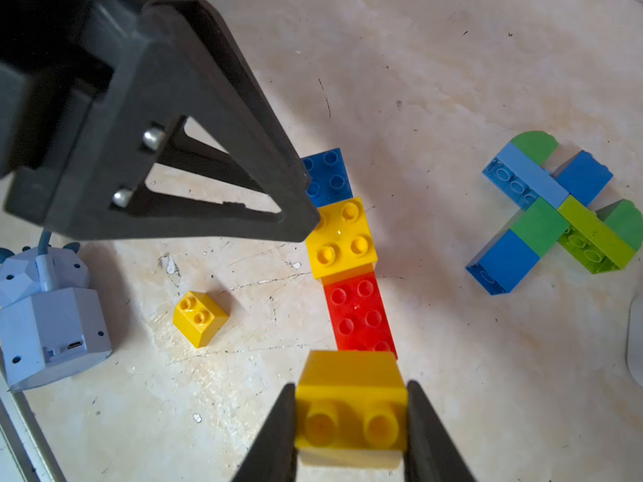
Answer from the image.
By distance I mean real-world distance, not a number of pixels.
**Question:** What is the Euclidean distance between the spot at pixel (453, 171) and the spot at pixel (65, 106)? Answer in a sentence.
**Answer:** The vector from the spot at pixel (453, 171) to the spot at pixel (65, 106) has a length of 11.2 inches.

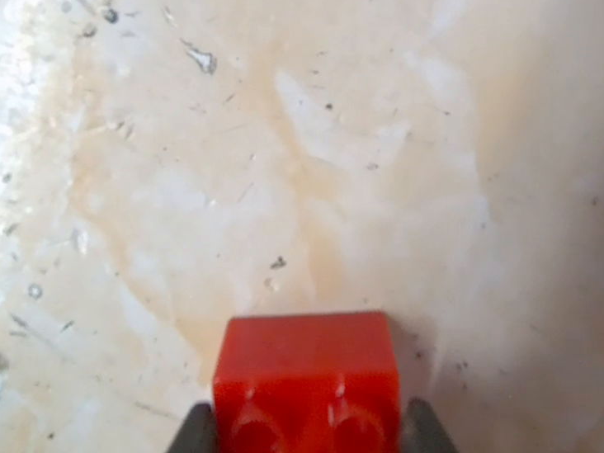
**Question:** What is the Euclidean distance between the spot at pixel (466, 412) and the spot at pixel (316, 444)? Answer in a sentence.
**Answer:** The vector from the spot at pixel (466, 412) to the spot at pixel (316, 444) has a length of 1.6 inches.

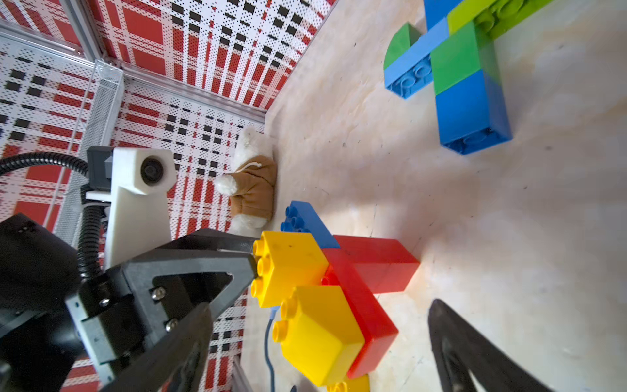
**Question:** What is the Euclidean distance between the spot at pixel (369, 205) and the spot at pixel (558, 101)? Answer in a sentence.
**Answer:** The vector from the spot at pixel (369, 205) to the spot at pixel (558, 101) has a length of 6.4 inches.

